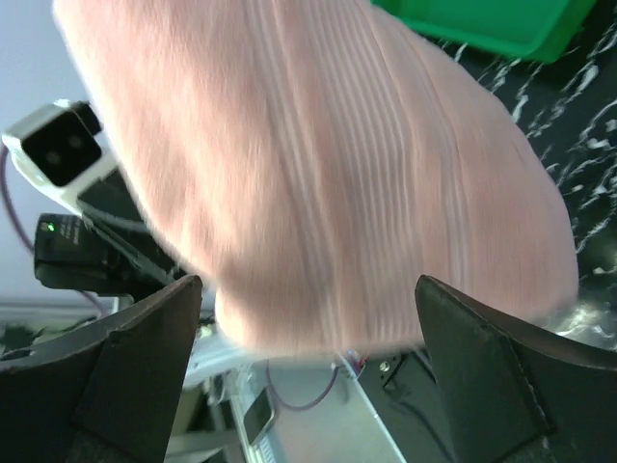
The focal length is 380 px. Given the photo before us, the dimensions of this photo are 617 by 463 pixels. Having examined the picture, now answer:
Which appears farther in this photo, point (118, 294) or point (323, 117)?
point (118, 294)

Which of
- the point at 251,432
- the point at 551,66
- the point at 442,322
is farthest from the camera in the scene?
the point at 251,432

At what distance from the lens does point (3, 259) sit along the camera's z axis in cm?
71.7

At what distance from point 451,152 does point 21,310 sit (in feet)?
3.007

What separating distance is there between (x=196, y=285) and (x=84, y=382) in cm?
6.9

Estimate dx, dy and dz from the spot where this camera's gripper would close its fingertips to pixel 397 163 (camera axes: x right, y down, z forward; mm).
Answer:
(36, -48, 3)

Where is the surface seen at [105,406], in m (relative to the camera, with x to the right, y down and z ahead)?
(-0.044, 0.037, 0.080)

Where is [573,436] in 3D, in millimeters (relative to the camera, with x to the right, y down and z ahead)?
(45, 34, 64)

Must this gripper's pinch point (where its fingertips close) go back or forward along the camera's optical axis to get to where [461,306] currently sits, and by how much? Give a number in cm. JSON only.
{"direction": "back", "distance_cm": 4.2}

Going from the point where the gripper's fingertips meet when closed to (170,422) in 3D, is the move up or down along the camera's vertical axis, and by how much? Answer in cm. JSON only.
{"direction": "down", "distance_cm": 3.9}

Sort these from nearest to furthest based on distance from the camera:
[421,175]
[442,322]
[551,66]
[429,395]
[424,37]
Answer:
1. [442,322]
2. [421,175]
3. [551,66]
4. [429,395]
5. [424,37]

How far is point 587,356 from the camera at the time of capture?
0.228ft

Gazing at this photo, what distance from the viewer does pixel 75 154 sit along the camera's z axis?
0.255 metres

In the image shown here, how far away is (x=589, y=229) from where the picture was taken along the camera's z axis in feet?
1.261

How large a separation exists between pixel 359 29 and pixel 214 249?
105 mm

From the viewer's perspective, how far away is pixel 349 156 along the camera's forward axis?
0.459 ft

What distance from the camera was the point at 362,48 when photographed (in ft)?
0.486

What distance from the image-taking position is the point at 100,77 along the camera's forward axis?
0.128 meters

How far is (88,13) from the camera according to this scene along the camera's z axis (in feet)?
0.412

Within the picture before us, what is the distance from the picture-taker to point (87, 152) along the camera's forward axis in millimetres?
261

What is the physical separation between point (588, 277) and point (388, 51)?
14.01 inches

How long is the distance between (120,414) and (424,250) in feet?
0.410

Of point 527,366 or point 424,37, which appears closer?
point 527,366

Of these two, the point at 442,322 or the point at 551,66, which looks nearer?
the point at 442,322

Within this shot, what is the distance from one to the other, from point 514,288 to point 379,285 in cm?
6.9

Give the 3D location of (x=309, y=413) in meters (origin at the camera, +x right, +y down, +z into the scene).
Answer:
(-0.005, 0.351, 0.742)

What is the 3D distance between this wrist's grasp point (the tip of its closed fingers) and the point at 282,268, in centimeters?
1.2
